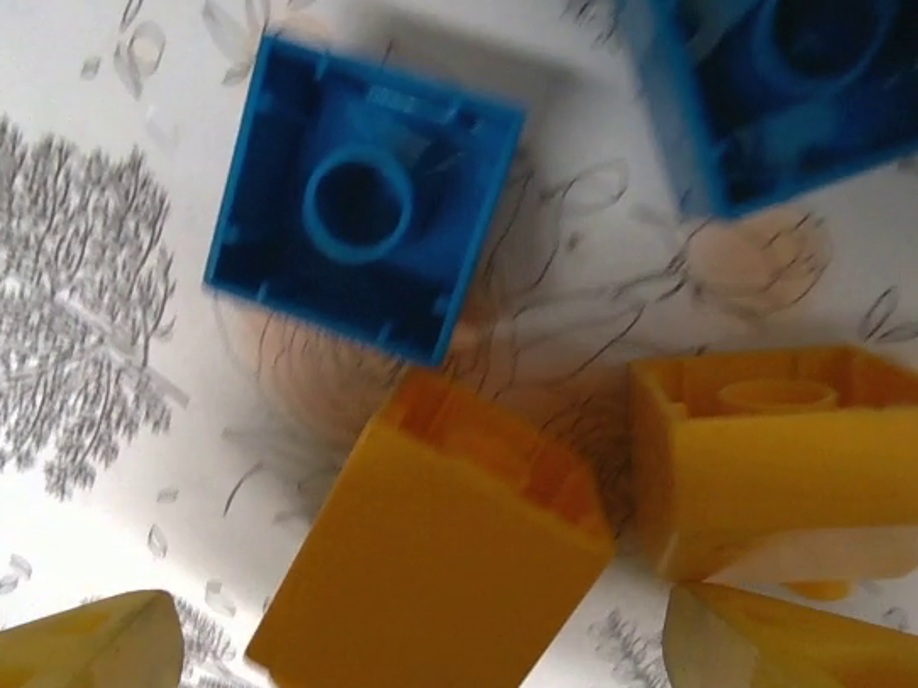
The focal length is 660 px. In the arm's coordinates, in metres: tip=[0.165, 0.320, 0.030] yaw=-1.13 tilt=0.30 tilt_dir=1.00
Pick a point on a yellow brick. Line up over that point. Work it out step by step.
Yellow brick: at (436, 588)
Going straight down, the gripper lands at: (423, 617)
Error right in the picture ~ 0.004 m
Error up in the picture ~ 0.011 m
Picture right, in the arm's axes = (cos(yaw), sin(yaw)) = (cos(-1.13), sin(-1.13)) = (0.427, -0.904)
Picture up, in the arm's axes = (-sin(yaw), cos(yaw)) = (0.904, 0.427)
Move = error right * picture right + error up * picture up = 0.004 * (0.427, -0.904) + 0.011 * (0.904, 0.427) = (0.012, 0.001) m
Target = tip + move = (0.165, 0.320) + (0.012, 0.001) = (0.177, 0.321) m
Distance to move = sqrt(0.012**2 + 0.001**2) = 0.012 m
Already lined up (within 0.02 m)? 0.012 < 0.02, so yes
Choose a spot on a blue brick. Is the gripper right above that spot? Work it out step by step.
Blue brick: at (368, 214)
Going straight down, the gripper lands at: (423, 617)
Error right in the picture ~ -0.006 m
Error up in the picture ~ 0.056 m
Picture right, in the arm's axes = (cos(yaw), sin(yaw)) = (cos(-1.13), sin(-1.13)) = (0.427, -0.904)
Picture up, in the arm's axes = (-sin(yaw), cos(yaw)) = (0.904, 0.427)
Move = error right * picture right + error up * picture up = -0.006 * (0.427, -0.904) + 0.056 * (0.904, 0.427) = (0.048, 0.029) m
Target = tip + move = (0.165, 0.320) + (0.048, 0.029) = (0.213, 0.349) m
Distance to move = sqrt(0.048**2 + 0.029**2) = 0.056 m
Lined up (within 0.02 m)? 0.056 >= 0.02, so no
